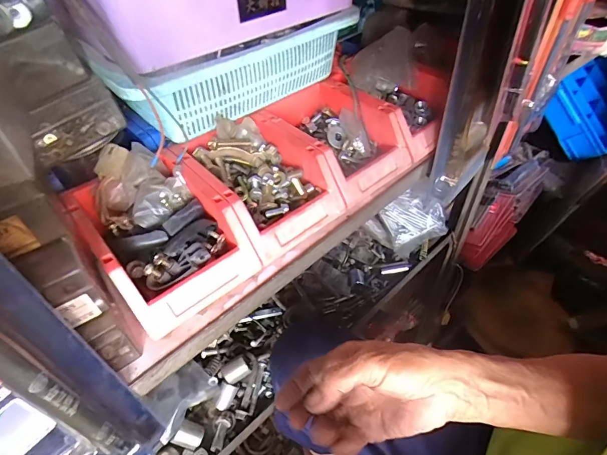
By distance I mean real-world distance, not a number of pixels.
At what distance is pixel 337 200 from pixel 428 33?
0.318 metres

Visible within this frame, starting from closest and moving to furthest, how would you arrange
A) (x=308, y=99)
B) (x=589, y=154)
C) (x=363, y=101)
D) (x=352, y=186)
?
1. (x=352, y=186)
2. (x=363, y=101)
3. (x=308, y=99)
4. (x=589, y=154)

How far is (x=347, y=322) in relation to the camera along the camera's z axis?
60.0 centimetres

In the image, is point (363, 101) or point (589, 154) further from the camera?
point (589, 154)

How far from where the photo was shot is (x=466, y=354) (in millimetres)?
296

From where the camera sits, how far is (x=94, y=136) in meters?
0.349

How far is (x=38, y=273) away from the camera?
245mm

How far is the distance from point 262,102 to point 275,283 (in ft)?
0.666

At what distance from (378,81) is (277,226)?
0.790 feet

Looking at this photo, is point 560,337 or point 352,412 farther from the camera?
point 560,337

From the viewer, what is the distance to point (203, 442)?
49.0cm

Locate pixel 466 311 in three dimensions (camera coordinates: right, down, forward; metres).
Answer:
(0.455, 0.236, 1.034)

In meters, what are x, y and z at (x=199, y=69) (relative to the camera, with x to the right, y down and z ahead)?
(-0.093, -0.142, 0.332)

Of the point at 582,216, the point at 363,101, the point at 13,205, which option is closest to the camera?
the point at 13,205

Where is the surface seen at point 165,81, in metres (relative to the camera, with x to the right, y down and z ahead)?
(-0.120, -0.127, 0.320)

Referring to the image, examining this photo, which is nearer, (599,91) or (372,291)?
(372,291)

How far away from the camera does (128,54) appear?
30.0 centimetres

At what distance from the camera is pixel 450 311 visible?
40.94 inches

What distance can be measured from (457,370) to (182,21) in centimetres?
35.3

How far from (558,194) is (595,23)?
1.552ft

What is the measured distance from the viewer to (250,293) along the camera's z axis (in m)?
0.333

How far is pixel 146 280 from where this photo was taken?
0.302 m

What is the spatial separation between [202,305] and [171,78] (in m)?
0.197
